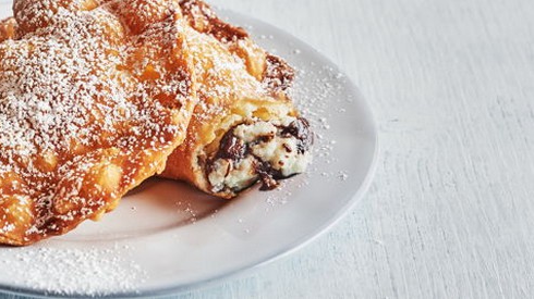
> Please give distance of the golden fried pastry at (223, 110) from the ricotta filling at (259, 153). Answer in m. No need to be exact.
0.02 m.
